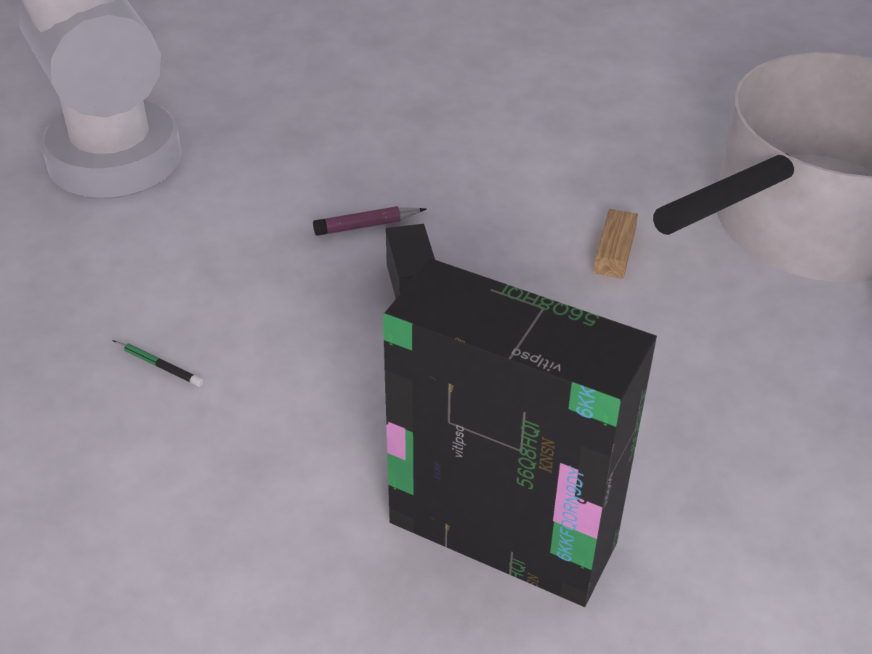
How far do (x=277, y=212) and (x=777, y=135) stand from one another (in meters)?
0.496

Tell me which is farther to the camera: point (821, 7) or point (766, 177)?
point (821, 7)

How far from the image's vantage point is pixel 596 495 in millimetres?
703

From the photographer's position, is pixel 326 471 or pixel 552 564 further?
pixel 326 471

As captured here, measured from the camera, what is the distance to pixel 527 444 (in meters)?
0.703

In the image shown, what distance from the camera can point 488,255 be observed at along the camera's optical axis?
1.050m

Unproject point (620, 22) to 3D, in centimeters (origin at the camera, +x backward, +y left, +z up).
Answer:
(-136.1, -21.6, 35.7)

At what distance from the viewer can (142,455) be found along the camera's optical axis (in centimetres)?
87.6

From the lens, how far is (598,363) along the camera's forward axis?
0.662 m

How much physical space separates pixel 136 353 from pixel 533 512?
0.381 metres

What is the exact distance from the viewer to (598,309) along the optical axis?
3.278ft

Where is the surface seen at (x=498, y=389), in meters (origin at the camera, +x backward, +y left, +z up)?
(-0.684, -0.037, -0.037)

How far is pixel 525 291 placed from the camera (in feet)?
2.318

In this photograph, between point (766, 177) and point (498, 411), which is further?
point (766, 177)

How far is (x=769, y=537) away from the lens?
2.710ft

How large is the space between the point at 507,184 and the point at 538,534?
46.3 centimetres

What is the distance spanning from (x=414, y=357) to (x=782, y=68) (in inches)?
22.74
